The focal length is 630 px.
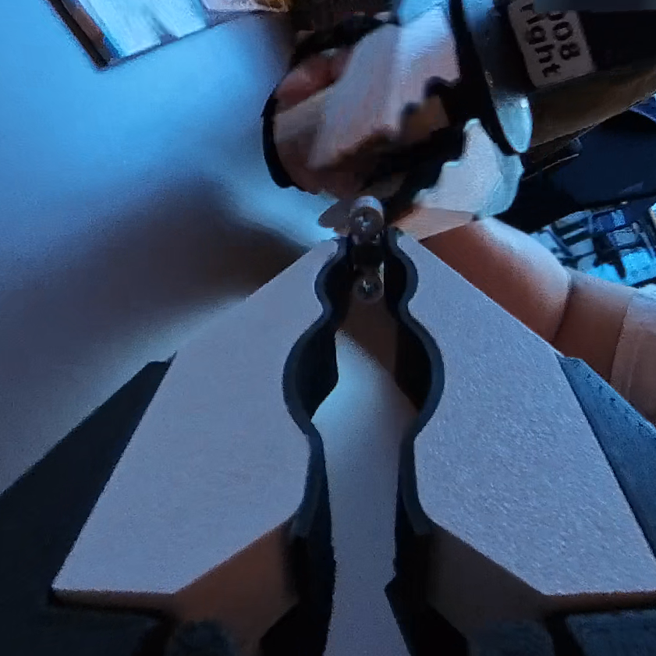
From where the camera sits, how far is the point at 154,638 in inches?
2.54

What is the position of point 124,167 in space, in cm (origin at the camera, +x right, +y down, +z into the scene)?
(-8.0, -6.5, 25.7)

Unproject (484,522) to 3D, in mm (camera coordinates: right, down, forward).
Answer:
(18, 22, 71)

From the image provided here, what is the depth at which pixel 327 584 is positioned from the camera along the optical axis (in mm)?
265

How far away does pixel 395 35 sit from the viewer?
7.44 inches

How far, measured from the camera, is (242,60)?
37.6cm

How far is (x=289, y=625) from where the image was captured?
24.0 cm

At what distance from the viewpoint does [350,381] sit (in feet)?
1.14

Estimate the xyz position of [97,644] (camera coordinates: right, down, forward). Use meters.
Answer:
(-0.022, 0.030, 0.064)

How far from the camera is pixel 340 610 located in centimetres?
27.2

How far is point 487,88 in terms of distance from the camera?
236mm

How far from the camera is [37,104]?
23.1cm
